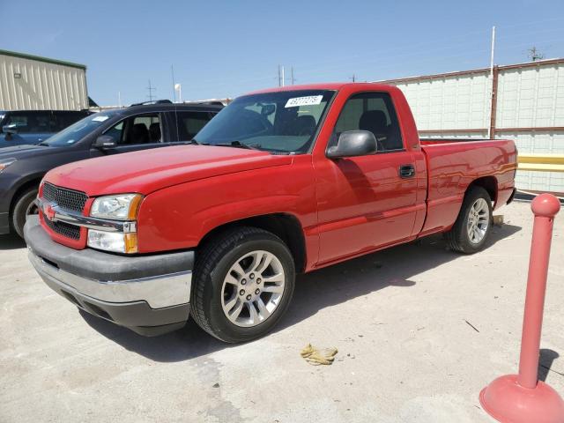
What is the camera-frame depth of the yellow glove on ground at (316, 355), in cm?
308.2
